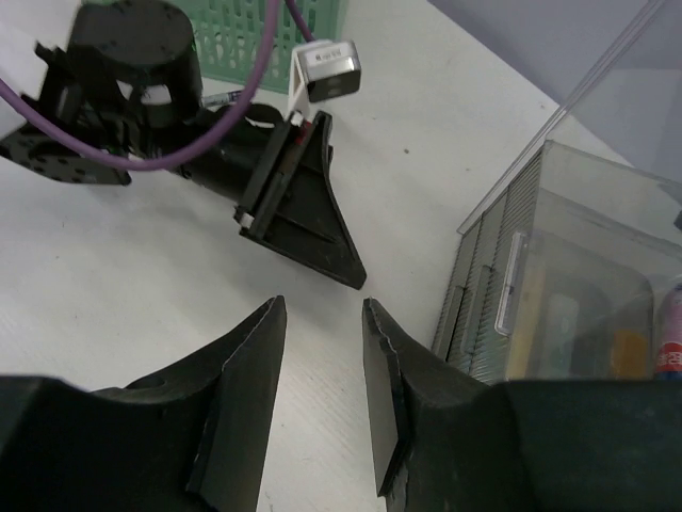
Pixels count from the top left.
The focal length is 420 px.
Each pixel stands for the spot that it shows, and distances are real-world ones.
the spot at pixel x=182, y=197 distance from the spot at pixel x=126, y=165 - 14.4 cm
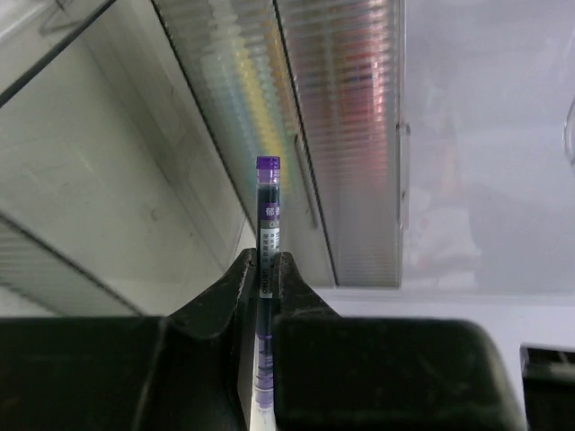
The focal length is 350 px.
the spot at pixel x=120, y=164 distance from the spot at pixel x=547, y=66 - 45.7 cm
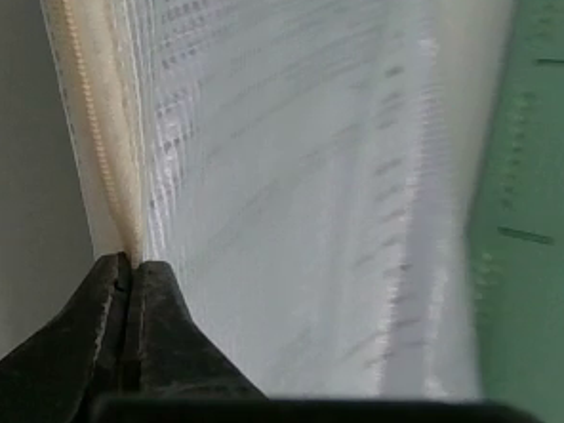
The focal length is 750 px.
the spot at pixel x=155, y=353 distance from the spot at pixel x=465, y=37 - 29.4 cm
